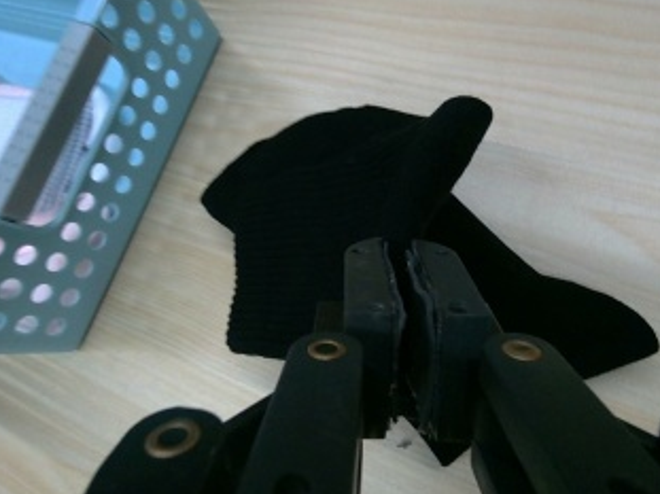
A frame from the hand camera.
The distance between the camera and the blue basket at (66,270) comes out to 21.9 cm.
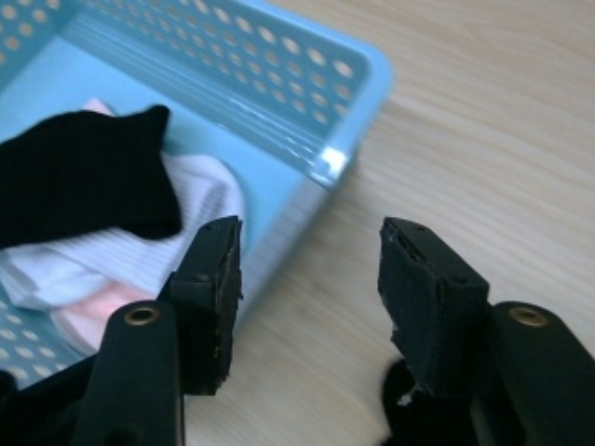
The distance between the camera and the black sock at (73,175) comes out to 21.9 cm.
